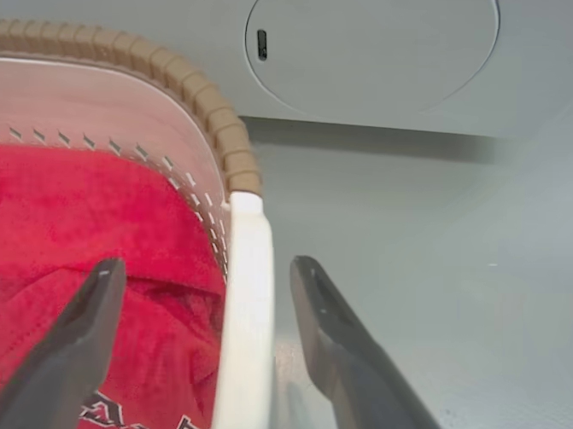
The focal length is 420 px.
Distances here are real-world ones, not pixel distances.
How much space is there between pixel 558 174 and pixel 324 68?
153 mm

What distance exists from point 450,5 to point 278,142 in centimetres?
12.9

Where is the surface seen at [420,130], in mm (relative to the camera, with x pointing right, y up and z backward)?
(84, 53, -291)

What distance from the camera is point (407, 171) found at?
0.281m

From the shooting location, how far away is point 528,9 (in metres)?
0.199

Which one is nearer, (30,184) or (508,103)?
(30,184)

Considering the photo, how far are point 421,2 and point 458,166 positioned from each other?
0.111 m

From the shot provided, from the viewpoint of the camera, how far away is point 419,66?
9.26 inches

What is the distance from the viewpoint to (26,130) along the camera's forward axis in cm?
18.8

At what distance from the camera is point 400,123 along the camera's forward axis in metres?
0.281

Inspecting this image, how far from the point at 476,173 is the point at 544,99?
5.0 cm

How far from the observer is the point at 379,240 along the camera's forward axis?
0.265 m

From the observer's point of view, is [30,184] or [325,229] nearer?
[30,184]

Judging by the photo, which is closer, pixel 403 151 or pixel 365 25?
pixel 365 25

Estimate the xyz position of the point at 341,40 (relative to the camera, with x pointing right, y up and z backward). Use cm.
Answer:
(2.6, 8.6, -22.3)

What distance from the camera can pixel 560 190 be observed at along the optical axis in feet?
0.878

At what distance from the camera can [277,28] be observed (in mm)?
218
